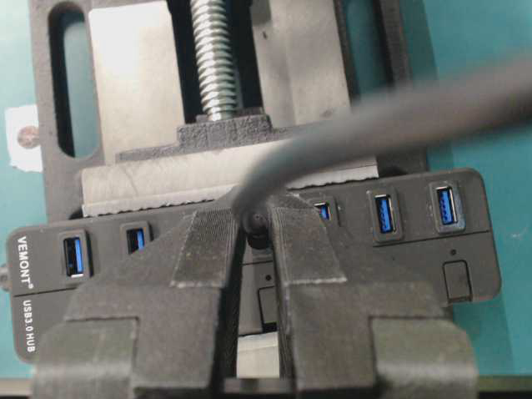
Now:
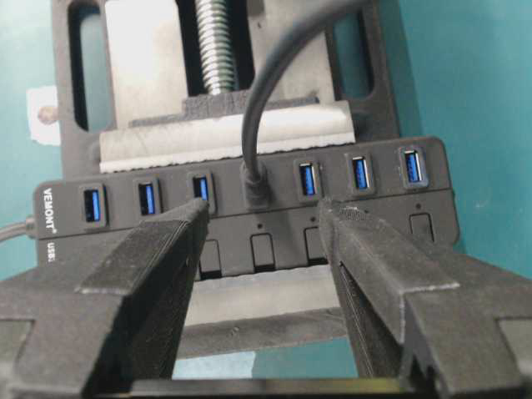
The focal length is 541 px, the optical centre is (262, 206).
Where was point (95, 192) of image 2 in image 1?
[77, 240]
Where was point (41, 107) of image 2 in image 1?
[21, 128]
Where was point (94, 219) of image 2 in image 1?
[77, 272]
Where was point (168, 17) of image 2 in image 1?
[160, 28]
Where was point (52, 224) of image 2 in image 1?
[28, 279]
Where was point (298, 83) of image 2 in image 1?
[310, 104]
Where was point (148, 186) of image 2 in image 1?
[138, 231]
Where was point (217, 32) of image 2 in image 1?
[216, 46]
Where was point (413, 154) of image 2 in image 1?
[446, 191]
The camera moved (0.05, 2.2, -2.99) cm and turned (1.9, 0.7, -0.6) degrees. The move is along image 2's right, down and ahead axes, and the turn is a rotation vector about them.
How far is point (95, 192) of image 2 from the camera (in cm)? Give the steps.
Same point in image 1: (77, 240)
Lens distortion: small
With the camera's turn undone = (77, 240) rotated by (-1.9, -0.7, 0.6) degrees = (69, 256)
Parallax in y = 256 - 192 = 64 px
Pixels from centre = 256 - 206 = 50 px
Depth = (focal length · move down - pixels from centre · move ahead) / parallax = (541 · 2.2 - 50 · (-2.99)) / 64 = (1190.2 - (-149.5)) / 64 = 1339.7 / 64 = 20.9 cm
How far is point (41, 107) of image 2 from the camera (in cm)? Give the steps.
Same point in image 1: (21, 128)
Lens distortion: small
With the camera's turn undone = (21, 128) rotated by (-1.9, -0.7, 0.6) degrees = (15, 143)
Parallax in y = 143 - 107 = 36 px
Pixels from centre = 143 - 206 = -63 px
Depth = (focal length · move down - pixels from centre · move ahead) / parallax = (541 · 2.2 - (-63) · (-2.99)) / 36 = (1190.2 - 188.37) / 36 = 1001.83 / 36 = 27.8 cm
